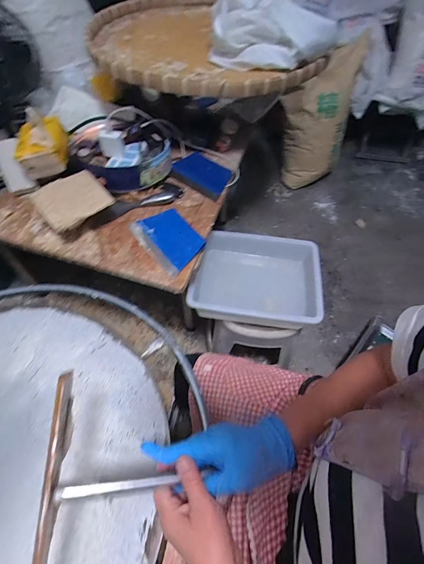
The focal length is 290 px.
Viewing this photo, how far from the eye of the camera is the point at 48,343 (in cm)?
54.1

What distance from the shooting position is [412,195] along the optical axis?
5.165 ft

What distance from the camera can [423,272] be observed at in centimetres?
133.8

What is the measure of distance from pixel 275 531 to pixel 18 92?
3.984 ft

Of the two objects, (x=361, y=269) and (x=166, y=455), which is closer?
(x=166, y=455)

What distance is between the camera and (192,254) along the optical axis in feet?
2.232

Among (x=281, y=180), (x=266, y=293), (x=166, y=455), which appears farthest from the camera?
(x=281, y=180)

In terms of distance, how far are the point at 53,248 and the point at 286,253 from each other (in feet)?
2.131

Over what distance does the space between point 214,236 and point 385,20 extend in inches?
50.86

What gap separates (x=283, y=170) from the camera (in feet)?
5.373

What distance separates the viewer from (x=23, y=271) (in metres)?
1.113

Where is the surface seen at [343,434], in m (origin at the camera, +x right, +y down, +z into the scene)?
(0.128, 0.148, 0.282)

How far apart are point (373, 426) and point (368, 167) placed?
1793 mm

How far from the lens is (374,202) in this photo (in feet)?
5.103

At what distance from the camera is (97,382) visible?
0.506 m

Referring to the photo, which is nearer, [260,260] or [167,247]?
[167,247]

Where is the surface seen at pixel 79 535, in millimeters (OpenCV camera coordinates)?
(-179, 343, 392)

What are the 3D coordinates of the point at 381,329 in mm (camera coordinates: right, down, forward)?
(623, 175, 1070)

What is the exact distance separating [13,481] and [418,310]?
62.0 cm

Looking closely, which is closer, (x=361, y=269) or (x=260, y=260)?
(x=260, y=260)

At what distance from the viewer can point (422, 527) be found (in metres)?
0.194

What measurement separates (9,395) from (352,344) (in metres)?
1.121

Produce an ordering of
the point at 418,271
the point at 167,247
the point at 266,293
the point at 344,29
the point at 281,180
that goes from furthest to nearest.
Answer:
the point at 281,180 → the point at 418,271 → the point at 344,29 → the point at 266,293 → the point at 167,247
